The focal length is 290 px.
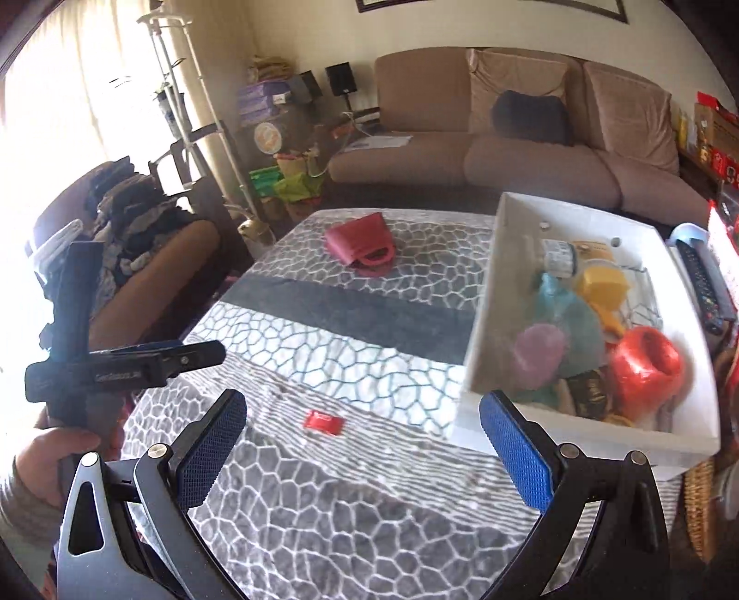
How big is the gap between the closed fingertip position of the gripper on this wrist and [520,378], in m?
0.182

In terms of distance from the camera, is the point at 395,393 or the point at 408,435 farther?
the point at 395,393

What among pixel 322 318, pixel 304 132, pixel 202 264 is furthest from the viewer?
pixel 304 132

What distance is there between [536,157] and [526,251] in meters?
0.793

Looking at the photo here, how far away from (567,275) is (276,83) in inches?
77.58

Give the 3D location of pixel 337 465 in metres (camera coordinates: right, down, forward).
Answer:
(-0.027, 0.173, 0.274)

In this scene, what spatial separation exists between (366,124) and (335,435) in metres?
1.638

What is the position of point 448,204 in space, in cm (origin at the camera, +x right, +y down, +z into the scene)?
(33.2, -39.7, 102.5)

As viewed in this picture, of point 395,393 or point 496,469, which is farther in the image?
point 395,393

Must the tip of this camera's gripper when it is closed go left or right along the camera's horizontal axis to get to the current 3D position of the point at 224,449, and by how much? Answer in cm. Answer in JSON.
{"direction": "left", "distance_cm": 5.3}

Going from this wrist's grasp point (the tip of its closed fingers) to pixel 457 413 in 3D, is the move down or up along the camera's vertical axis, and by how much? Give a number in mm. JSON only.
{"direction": "down", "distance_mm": 45}

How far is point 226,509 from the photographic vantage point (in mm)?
245

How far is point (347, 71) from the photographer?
1.283 m

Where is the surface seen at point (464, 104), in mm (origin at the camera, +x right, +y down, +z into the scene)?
(505, -1007, 1089)

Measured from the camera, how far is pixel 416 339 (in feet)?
1.231

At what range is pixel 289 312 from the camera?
1.542 feet

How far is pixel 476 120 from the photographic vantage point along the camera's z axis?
1.084 metres

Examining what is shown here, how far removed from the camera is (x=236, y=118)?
1.497 meters

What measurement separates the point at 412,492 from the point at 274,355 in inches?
10.79

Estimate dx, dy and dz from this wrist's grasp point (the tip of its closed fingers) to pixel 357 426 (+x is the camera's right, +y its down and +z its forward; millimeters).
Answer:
(-7, 100, 175)

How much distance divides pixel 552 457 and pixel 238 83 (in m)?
2.259

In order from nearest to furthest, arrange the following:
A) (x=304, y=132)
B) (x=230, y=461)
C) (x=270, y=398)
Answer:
(x=230, y=461) < (x=270, y=398) < (x=304, y=132)

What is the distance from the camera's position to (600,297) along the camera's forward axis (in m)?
0.296

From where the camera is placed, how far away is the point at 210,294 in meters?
0.967

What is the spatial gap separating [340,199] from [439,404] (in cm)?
115.1

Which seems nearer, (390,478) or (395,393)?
(390,478)

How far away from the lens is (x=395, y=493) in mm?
240
